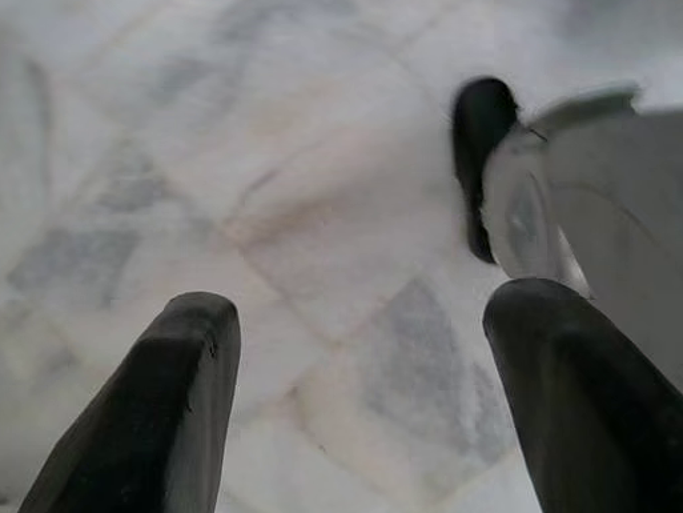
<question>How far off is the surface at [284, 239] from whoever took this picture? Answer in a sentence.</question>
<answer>The camera sees the surface at [284, 239] at a depth of 24 in.</answer>
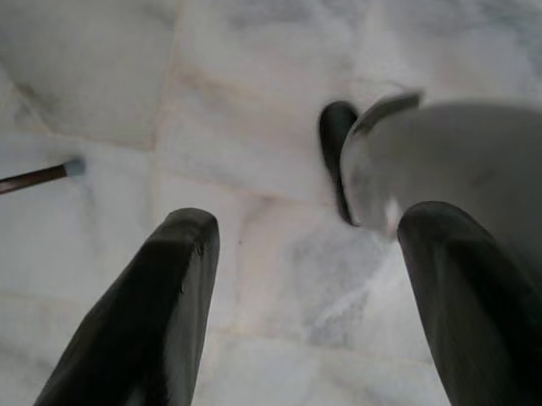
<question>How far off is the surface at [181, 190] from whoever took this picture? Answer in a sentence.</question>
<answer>The camera sees the surface at [181, 190] at a depth of 25 in.</answer>
